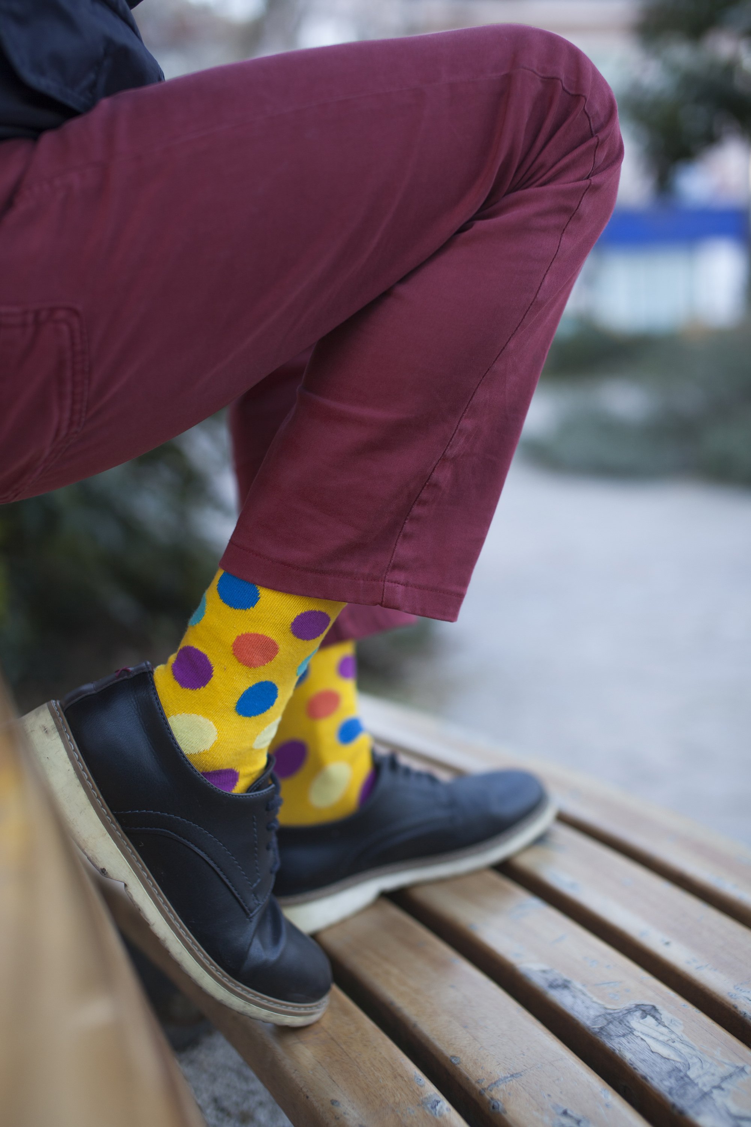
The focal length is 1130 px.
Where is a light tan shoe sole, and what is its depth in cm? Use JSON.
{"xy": [135, 872], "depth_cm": 73.2}
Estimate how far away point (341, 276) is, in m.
0.663
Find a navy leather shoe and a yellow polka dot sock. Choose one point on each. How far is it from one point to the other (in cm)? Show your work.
Navy leather shoe: at (180, 845), depth ~ 74.0 cm
Yellow polka dot sock: at (238, 674), depth ~ 74.3 cm
Difference across the image ~ 11.8 cm
Depth difference = 74.3 - 74.0 = 0.3 cm
Distance = sqrt(difference across the image**2 + depth difference**2) = sqrt(11.8**2 + 0.3**2) = 11.8 cm
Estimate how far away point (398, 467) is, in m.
0.709
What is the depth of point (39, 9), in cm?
61.1
